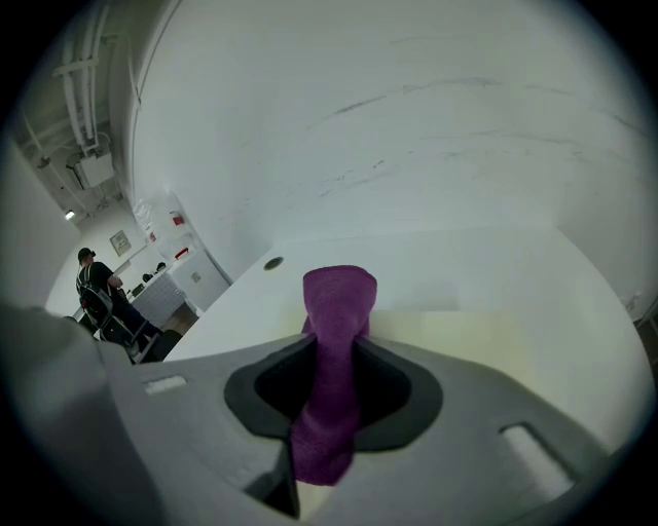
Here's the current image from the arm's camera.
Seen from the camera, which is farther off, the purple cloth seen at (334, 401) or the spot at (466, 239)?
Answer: spot at (466, 239)
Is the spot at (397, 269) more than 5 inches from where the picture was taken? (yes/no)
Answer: yes
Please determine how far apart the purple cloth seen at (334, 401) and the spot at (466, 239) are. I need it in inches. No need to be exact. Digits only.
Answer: 14
